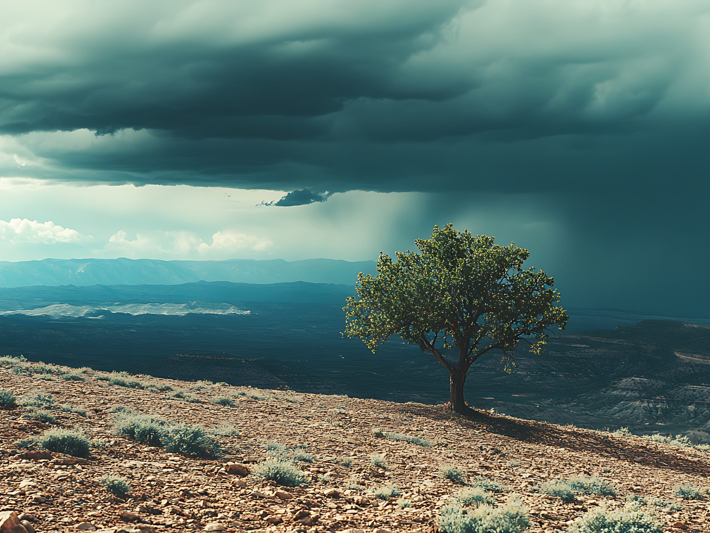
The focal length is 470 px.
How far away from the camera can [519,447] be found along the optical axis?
20425mm

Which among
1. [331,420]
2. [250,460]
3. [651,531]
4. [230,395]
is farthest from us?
[230,395]

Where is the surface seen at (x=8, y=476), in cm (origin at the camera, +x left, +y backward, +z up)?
(714, -948, -433)

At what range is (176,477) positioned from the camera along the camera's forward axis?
35.4 feet

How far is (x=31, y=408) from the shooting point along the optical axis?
15.1 meters

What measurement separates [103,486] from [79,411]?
8.03 meters

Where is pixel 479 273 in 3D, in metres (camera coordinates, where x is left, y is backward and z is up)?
(-7.50, -28.51, -0.48)

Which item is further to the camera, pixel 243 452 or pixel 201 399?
pixel 201 399

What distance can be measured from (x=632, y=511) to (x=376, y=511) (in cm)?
521

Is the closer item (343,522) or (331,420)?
(343,522)

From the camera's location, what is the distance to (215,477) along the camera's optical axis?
11.2m

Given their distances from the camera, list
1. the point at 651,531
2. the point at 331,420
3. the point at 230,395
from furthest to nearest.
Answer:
the point at 230,395 > the point at 331,420 > the point at 651,531

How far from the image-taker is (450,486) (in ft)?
40.8

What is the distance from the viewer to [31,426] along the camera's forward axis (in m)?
13.4

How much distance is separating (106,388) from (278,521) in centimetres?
1765

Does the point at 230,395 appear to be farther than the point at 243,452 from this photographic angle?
Yes

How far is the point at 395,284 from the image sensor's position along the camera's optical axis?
29476mm

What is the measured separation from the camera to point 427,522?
30.2ft

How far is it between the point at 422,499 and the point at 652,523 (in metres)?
4.45

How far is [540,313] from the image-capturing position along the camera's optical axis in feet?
91.4

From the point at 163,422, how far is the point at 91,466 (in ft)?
16.6

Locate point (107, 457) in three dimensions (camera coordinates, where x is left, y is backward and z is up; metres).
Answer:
(6.27, -11.69, -4.85)

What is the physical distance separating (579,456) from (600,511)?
12.2 meters
